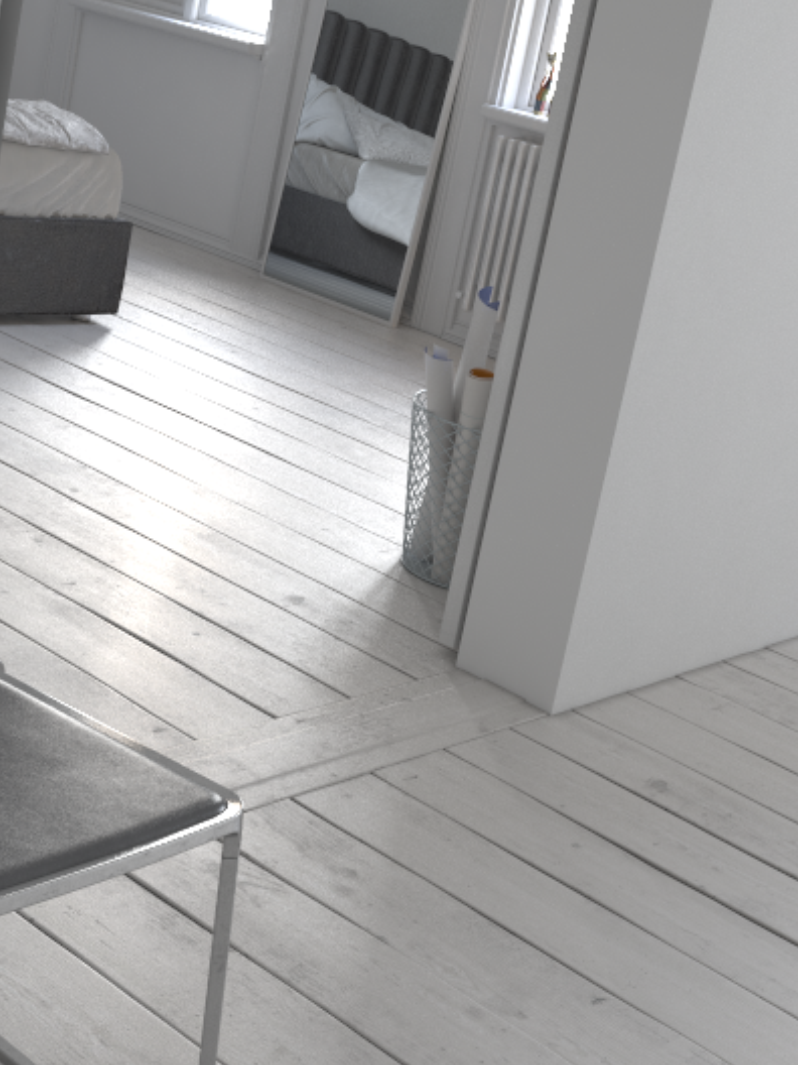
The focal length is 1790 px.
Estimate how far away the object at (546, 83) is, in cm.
593.5
